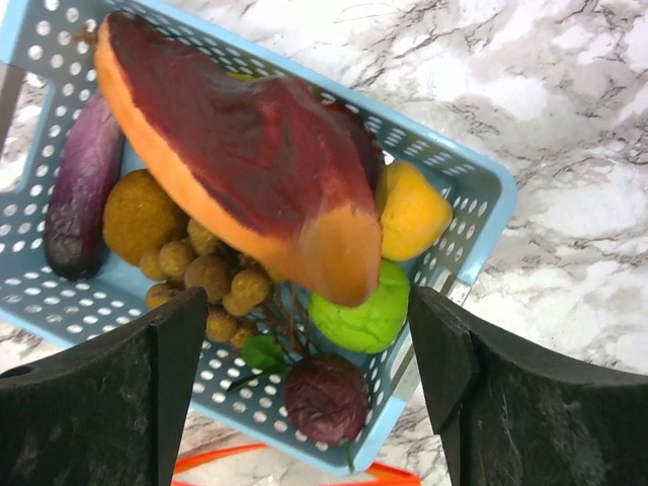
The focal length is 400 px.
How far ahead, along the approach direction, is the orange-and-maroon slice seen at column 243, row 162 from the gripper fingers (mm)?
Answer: about 58 mm
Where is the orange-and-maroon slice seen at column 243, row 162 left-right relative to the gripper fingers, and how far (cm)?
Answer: 2.8 cm to the left
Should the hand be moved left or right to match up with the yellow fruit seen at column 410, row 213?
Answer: right
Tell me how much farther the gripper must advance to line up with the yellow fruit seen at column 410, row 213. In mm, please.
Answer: about 88 mm
